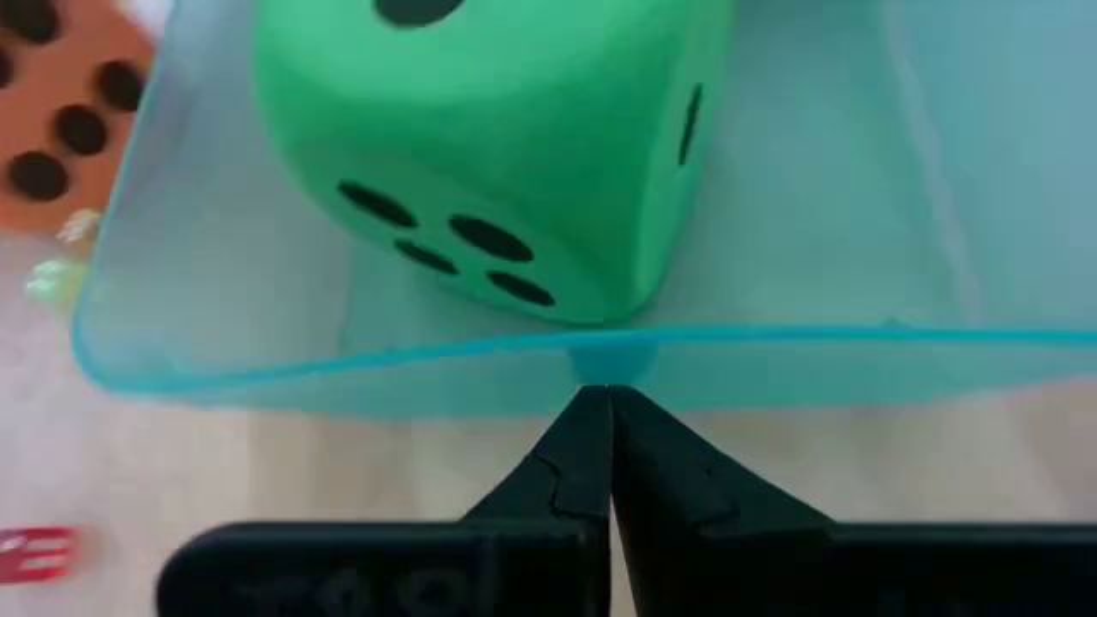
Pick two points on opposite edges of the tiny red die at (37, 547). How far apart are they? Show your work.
Physical size ~ 1.5 cm
Edge pixels: (37, 528), (37, 581)
Apparent size = 581 - 528 = 53 px
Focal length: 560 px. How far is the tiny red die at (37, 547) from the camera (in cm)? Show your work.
Depth = focal length * physical size / apparent size = 560 * 1.5 / 53 = 15.8 cm
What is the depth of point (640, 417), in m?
0.087
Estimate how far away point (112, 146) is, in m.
0.180
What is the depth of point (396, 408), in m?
0.163
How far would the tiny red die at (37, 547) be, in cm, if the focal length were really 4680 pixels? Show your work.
Depth = focal length * physical size / apparent size = 4680 * 1.5 / 53 = 132.5 cm
